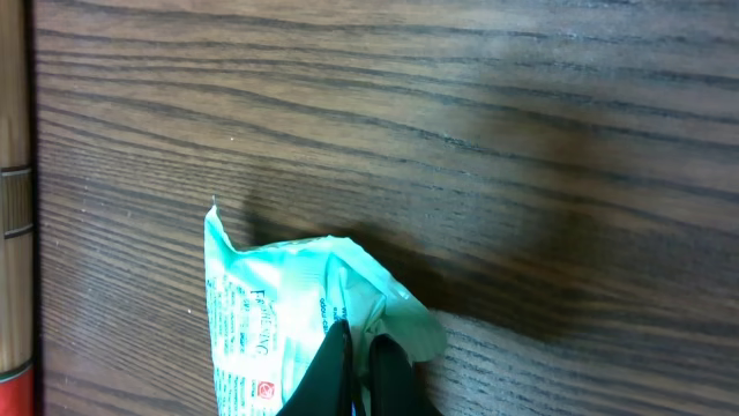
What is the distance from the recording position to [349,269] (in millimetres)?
104

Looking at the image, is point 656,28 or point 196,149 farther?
point 196,149

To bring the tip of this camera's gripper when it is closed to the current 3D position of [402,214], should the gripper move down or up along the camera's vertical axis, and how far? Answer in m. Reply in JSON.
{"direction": "up", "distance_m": 0.033}

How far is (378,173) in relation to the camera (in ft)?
0.348

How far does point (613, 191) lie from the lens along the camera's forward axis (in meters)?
0.086

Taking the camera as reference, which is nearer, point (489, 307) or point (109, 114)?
point (489, 307)

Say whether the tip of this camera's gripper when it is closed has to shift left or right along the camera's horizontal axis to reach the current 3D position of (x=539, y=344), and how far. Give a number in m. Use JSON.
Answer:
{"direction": "right", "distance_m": 0.046}

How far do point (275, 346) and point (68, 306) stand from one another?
129 mm

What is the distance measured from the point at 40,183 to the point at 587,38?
0.698 feet

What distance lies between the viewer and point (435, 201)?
0.333ft

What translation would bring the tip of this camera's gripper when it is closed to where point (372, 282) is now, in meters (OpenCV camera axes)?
(0.002, -0.014, 0.007)

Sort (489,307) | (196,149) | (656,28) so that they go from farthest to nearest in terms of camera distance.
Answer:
1. (196,149)
2. (489,307)
3. (656,28)

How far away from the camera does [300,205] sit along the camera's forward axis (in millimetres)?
117

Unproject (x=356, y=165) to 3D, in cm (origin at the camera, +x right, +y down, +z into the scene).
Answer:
(-0.3, -1.2, 10.8)

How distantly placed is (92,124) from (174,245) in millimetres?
59

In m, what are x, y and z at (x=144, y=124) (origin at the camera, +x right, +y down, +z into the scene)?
(-0.081, -0.030, 0.135)

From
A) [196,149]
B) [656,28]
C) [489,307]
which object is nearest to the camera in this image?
[656,28]

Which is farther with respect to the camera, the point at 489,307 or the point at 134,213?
the point at 134,213

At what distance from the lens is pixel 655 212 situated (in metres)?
0.083

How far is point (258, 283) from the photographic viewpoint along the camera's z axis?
0.380ft

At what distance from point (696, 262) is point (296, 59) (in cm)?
11.2

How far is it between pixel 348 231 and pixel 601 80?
7.4cm

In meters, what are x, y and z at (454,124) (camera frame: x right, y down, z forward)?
(0.023, -0.021, 0.096)

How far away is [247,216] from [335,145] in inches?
1.62

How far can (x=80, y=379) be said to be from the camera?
18.5 centimetres

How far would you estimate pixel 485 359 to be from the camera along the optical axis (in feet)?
0.344

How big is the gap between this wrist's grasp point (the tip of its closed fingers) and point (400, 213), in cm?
3.6
